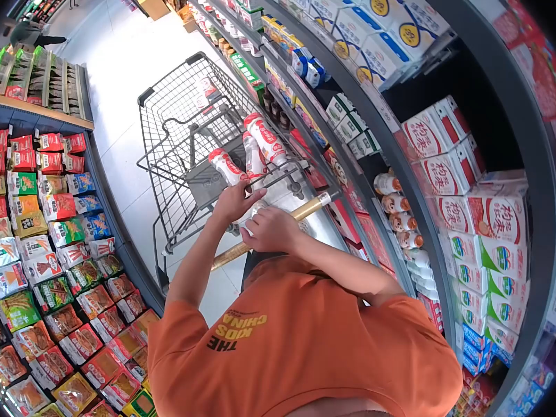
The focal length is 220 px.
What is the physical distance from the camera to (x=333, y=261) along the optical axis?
1.364 feet

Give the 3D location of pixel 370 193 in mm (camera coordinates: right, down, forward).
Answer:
(272, -45, 592)

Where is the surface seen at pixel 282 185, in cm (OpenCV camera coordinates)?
(3.2, -14.6, 139.6)

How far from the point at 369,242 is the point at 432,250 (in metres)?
0.55

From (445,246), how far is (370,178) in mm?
313

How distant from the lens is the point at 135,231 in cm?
148.8

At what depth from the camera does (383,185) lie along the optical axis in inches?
21.14

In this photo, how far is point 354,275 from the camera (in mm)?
403

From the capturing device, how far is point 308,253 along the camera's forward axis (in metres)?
0.42

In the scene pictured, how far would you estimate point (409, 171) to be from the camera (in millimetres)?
331

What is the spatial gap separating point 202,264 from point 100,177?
67.71 inches

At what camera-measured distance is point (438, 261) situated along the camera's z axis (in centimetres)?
34.2

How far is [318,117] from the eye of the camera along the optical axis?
0.60 m

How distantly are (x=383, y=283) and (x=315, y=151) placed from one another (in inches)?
25.47

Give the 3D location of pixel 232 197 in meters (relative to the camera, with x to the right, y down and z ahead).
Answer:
(-0.108, -0.026, 0.511)

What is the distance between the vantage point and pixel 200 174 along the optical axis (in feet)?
2.38
